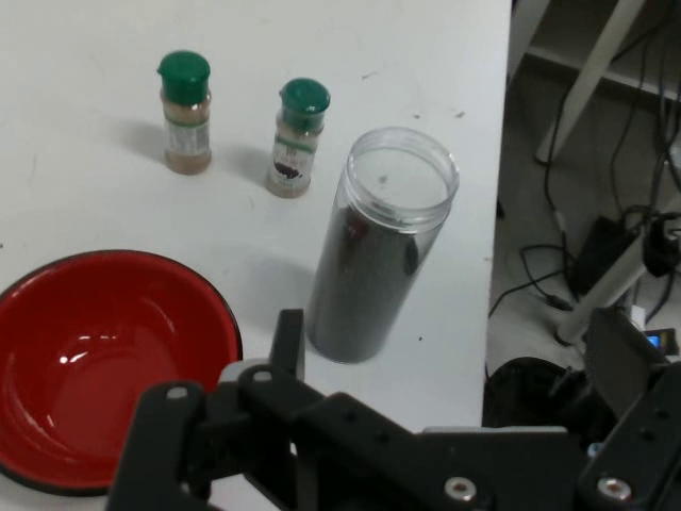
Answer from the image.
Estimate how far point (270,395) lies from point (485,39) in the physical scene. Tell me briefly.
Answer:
Around 68.6 centimeters, point to point.
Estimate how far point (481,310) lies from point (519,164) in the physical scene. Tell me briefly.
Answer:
Around 96.5 centimeters, point to point.
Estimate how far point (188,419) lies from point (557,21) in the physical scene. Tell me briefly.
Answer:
Around 146.1 centimeters, point to point.
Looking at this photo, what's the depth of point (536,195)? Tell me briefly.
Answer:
It's roughly 136.5 centimeters from the lens.
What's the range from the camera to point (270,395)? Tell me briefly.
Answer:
13.1 centimeters from the camera.
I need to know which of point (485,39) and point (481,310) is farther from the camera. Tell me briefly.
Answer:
It's point (485,39).
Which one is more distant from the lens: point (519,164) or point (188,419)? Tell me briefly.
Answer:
Point (519,164) is the more distant one.
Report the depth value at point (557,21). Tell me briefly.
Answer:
About 139.1 centimeters from the camera.
